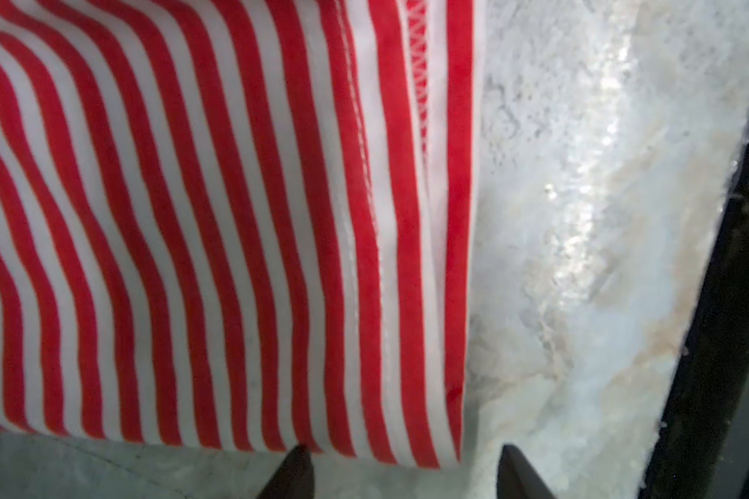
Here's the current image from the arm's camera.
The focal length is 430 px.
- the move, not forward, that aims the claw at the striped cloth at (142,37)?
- Lining up the fingers on the striped cloth means moving them 4.9 cm to the left and 8.0 cm up.
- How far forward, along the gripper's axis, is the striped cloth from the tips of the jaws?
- The approach depth from the fingertips to the striped cloth is about 2.6 cm.
